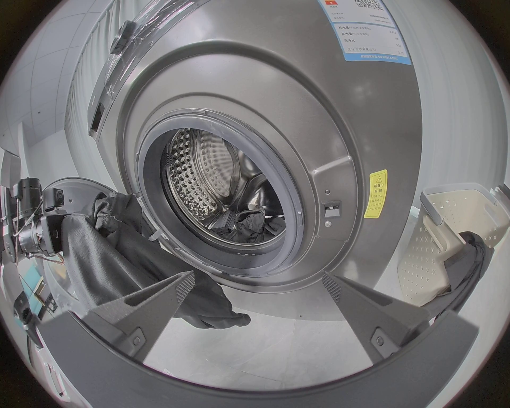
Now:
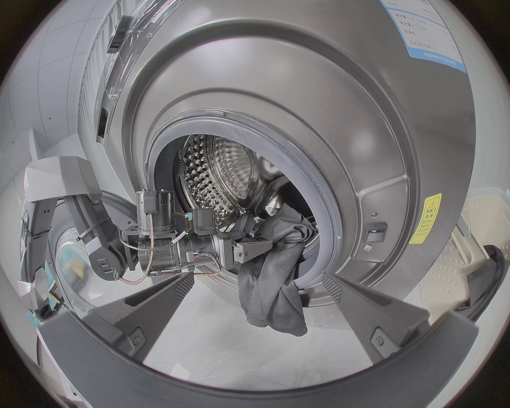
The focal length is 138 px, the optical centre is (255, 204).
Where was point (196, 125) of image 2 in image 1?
[183, 120]
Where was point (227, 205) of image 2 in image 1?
[210, 202]
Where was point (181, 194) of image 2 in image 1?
[167, 189]
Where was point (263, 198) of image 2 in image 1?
[244, 195]
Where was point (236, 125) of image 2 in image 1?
[214, 121]
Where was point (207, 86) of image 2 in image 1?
[194, 90]
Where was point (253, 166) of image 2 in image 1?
[235, 165]
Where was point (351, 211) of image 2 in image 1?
[307, 188]
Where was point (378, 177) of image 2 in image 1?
[325, 158]
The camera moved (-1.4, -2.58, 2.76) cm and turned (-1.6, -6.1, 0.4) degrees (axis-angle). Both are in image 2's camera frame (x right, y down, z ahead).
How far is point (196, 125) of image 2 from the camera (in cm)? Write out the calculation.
In image 1: (183, 120)
Lens distortion: too large to triangulate
Depth ≈ 10.9 cm
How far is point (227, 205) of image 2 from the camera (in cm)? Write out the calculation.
In image 1: (210, 202)
Lens distortion: small
Without the rotation = (210, 202) rotated by (1.6, 6.1, -0.4) degrees = (226, 199)
Shift in y = 199 - 205 = -6 px, too small to triangulate
Depth ≈ 54.0 cm
